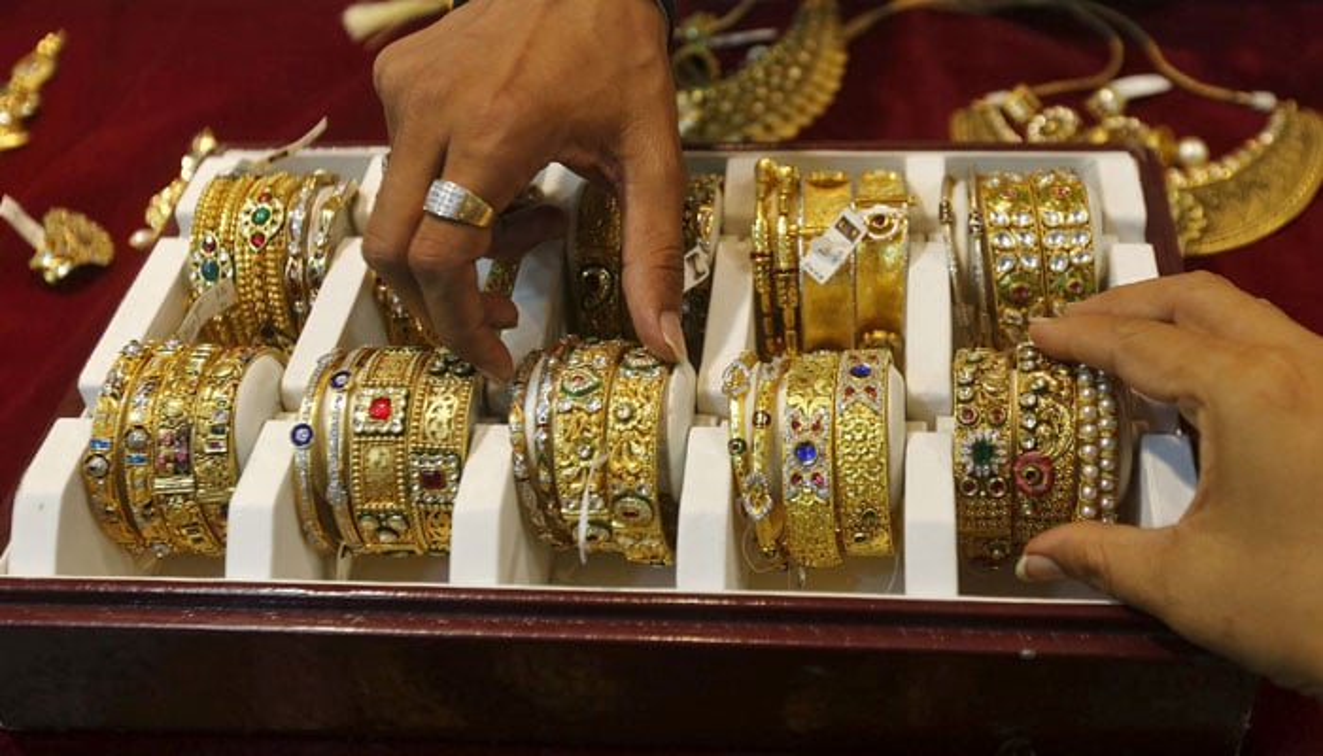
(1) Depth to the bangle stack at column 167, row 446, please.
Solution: 0.642 m
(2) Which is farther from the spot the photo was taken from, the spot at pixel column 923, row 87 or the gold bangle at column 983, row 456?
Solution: The spot at pixel column 923, row 87
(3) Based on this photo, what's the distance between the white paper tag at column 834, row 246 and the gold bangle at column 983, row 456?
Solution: 0.090 m
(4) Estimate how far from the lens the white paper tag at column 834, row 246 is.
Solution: 0.667 m
